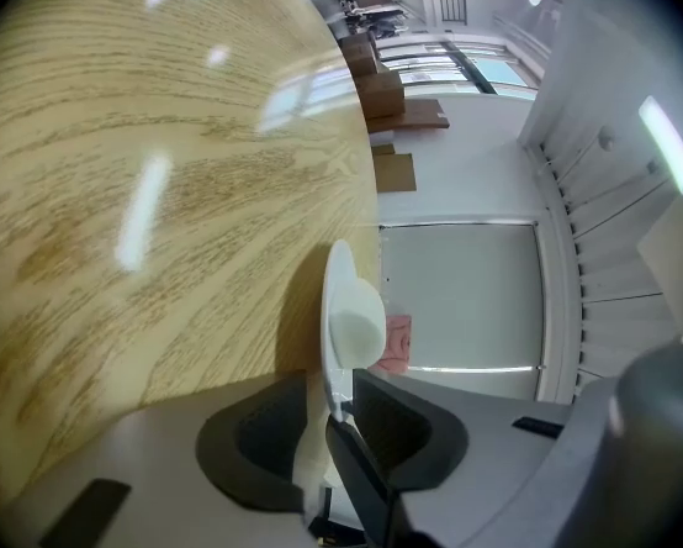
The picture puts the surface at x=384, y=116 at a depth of 1.99 m.
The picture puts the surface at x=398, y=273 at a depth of 2.07 m.
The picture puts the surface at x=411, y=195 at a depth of 2.03 m.
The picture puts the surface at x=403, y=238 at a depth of 2.12 m.
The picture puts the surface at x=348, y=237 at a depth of 0.21 m.
